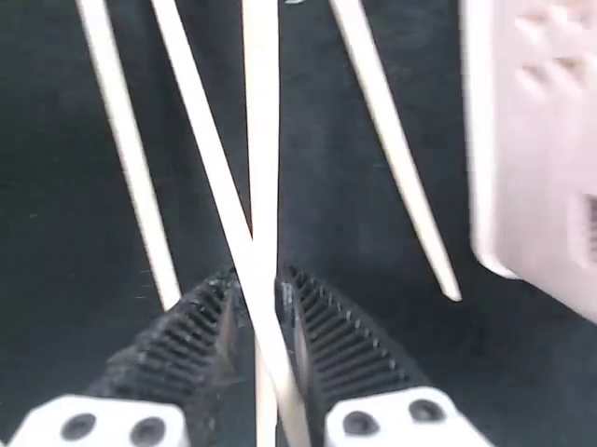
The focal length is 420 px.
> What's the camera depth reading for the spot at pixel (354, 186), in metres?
~0.168 metres
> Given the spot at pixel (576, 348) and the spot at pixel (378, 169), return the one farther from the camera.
The spot at pixel (576, 348)
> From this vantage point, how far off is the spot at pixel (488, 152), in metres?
~0.168 metres
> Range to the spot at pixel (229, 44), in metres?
~0.151 metres
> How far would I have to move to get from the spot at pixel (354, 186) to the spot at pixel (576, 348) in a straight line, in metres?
~0.134 metres
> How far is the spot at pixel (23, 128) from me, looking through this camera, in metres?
~0.153 metres
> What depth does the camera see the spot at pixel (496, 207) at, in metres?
~0.173 metres
